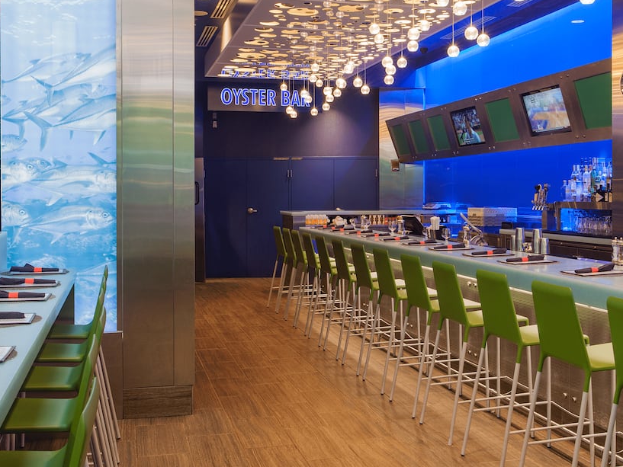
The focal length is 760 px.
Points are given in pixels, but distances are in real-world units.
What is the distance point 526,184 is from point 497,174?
0.87 meters

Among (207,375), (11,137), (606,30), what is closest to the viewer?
(11,137)

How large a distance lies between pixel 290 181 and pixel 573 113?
6708 millimetres

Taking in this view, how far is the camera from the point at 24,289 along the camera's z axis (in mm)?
4047

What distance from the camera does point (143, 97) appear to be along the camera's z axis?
5.09m

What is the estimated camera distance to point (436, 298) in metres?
5.77

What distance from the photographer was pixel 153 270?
17.1 ft

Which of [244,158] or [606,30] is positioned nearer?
[606,30]

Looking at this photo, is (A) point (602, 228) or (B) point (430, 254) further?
(A) point (602, 228)

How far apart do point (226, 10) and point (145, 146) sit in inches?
193

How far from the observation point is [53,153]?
5.15m

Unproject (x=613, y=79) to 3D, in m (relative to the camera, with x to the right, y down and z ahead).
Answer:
(2.68, -1.37, 6.62)

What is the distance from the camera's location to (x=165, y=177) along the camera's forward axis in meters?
5.15

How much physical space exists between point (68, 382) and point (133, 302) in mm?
1821

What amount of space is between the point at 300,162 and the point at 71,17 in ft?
28.1

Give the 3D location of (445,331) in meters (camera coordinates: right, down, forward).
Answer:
(1.09, 0.79, 6.18)

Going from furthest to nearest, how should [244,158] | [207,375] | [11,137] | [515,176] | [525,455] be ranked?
[244,158] → [515,176] → [207,375] → [11,137] → [525,455]

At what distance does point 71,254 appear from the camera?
17.2ft

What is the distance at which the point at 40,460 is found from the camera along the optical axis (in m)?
2.48

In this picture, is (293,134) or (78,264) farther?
(293,134)

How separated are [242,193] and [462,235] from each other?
23.1ft

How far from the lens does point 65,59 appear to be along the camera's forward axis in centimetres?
511

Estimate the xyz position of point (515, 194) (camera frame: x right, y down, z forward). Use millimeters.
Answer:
(2664, -511, 9874)
